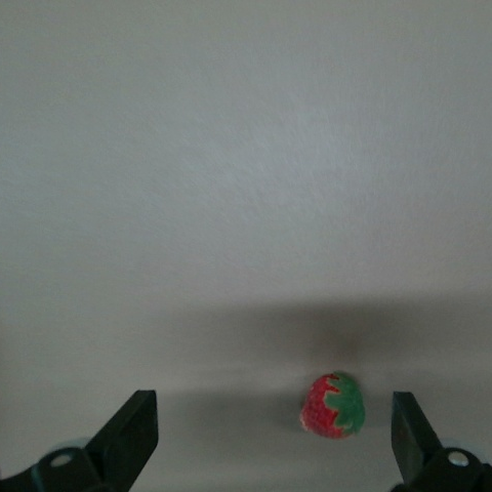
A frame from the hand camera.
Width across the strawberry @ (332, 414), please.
Probably around 3.0 centimeters.
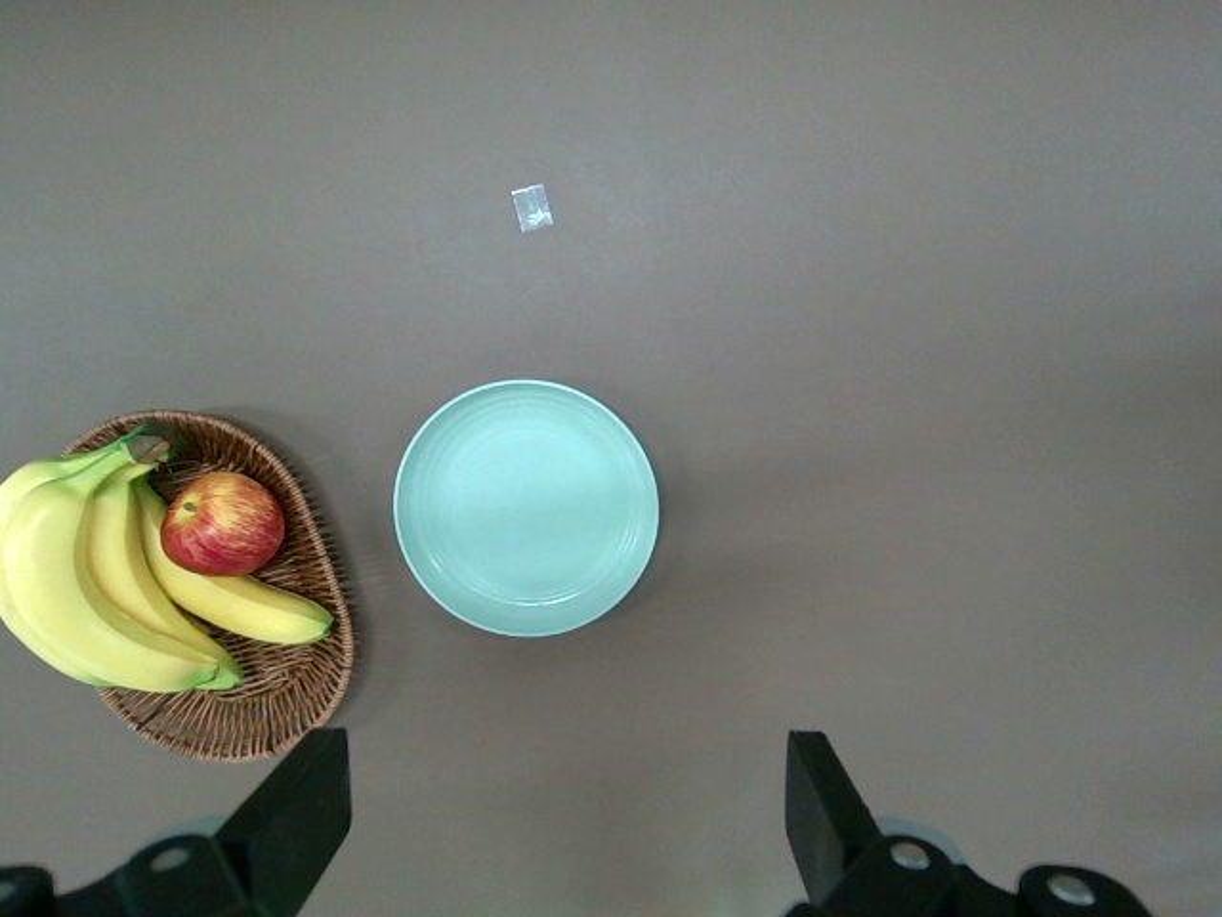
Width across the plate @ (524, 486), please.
Probably around 19.8 centimeters.
